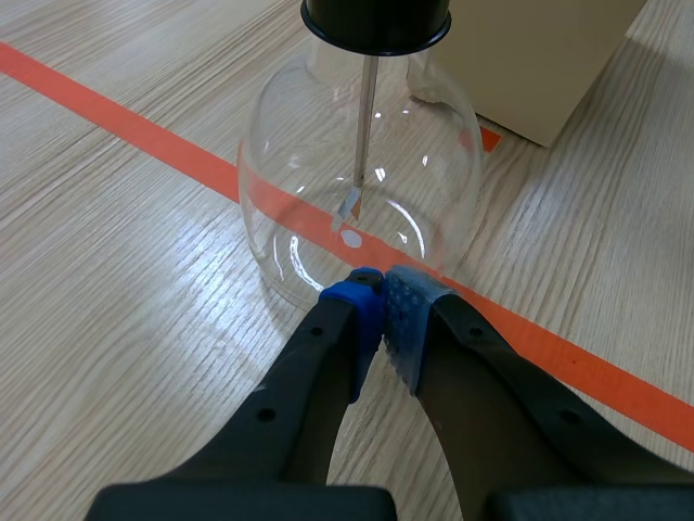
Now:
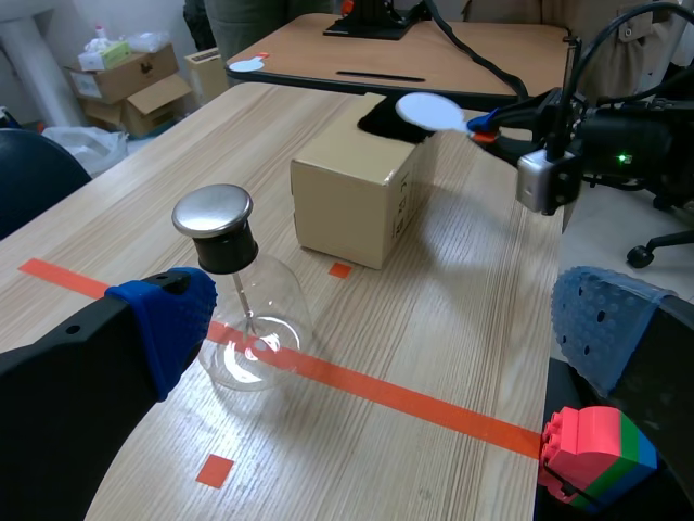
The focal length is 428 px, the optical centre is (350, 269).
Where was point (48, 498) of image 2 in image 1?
on the gripper
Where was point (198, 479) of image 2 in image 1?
hidden
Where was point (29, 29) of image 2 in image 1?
out of view
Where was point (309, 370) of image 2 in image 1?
hidden
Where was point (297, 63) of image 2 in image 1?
out of view
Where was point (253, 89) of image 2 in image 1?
out of view
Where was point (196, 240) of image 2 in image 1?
out of view
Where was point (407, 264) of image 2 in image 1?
[590, 148]
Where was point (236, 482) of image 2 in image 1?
hidden
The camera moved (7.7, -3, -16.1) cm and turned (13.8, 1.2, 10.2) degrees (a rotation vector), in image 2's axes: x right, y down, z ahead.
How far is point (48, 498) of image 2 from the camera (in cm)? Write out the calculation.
Same point in image 1: it moves with the camera, so can't triangulate
Depth by eye ~ 6.5 cm
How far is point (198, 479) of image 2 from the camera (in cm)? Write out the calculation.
Same point in image 1: hidden, so can't triangulate
Depth by eye ~ 29.3 cm
